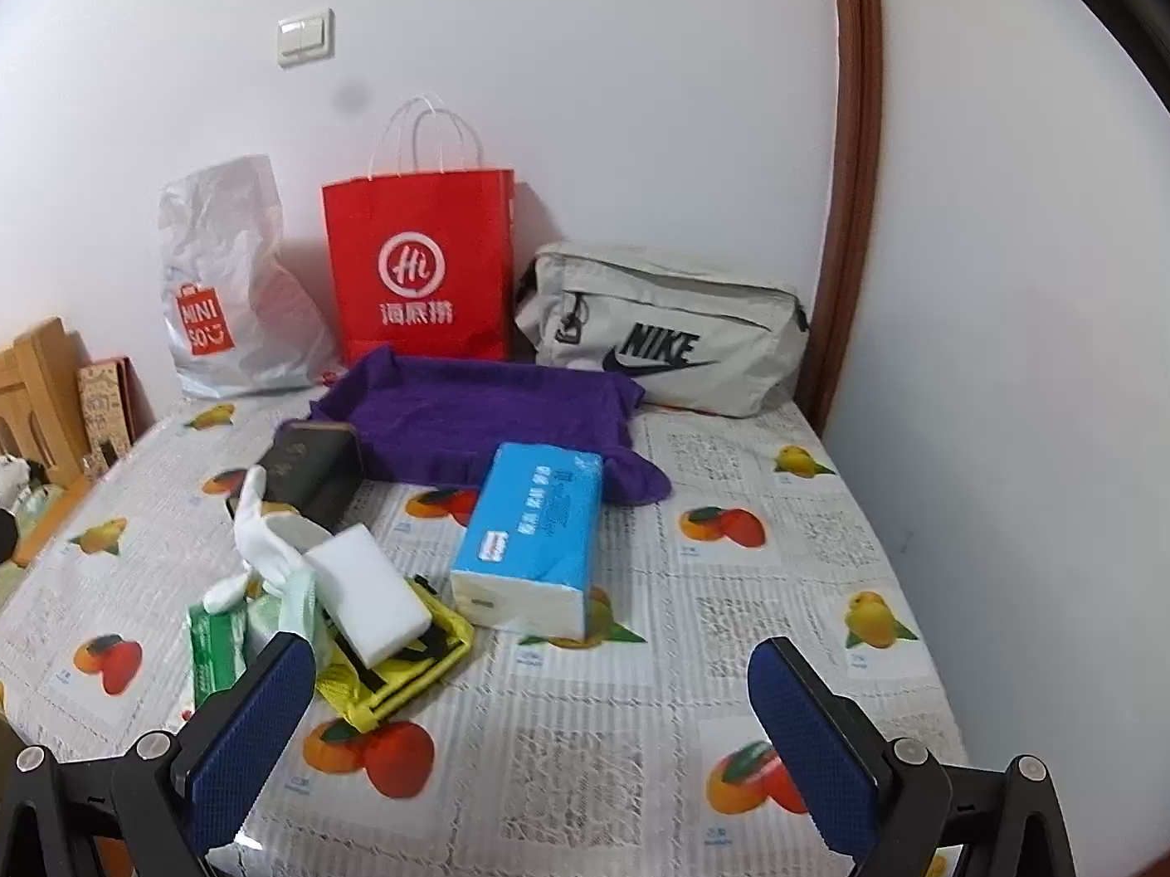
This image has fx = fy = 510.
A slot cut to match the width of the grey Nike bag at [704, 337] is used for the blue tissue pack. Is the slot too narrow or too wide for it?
Too wide.

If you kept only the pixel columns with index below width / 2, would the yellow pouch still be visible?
Yes.

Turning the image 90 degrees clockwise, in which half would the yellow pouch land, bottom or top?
Top.

